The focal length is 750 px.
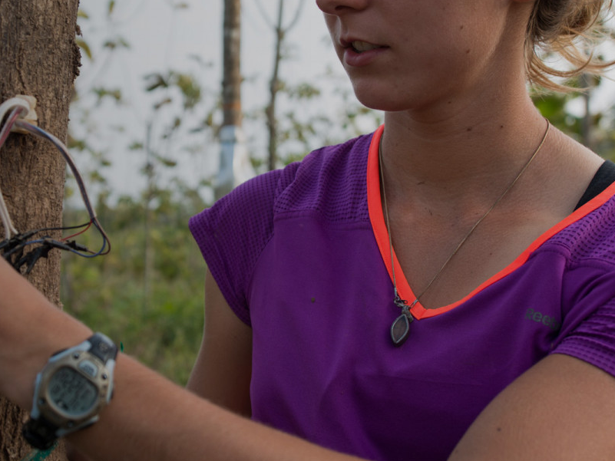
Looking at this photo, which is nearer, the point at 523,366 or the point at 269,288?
the point at 523,366

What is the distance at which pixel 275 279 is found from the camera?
1206 mm

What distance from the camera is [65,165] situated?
112cm

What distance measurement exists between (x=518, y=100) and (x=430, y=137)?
0.15 metres

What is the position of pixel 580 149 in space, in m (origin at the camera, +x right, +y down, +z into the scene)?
(0.42, -0.13, 1.27)

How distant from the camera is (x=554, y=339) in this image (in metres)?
1.01

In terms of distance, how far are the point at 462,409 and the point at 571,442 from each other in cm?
20

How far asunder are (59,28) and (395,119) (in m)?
0.57

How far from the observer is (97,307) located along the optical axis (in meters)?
7.21

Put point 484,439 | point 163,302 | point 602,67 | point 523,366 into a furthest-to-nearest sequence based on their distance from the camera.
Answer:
1. point 163,302
2. point 602,67
3. point 523,366
4. point 484,439

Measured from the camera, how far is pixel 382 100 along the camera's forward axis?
1.09 meters

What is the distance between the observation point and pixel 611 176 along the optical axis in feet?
3.86

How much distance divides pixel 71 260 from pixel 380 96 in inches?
276

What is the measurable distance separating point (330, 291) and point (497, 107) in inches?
15.3

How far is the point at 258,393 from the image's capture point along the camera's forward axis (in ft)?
3.86

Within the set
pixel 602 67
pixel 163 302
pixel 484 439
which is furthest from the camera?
pixel 163 302

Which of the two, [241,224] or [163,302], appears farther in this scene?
[163,302]

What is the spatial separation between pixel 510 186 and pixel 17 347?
823 mm

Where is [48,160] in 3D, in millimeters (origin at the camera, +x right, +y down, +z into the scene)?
(-373, -100, 1027)

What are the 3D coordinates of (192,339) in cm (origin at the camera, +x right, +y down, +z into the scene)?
(-101, 94, 646)

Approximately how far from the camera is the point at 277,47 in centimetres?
522

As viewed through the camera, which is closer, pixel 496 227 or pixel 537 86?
pixel 496 227

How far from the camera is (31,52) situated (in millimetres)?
988
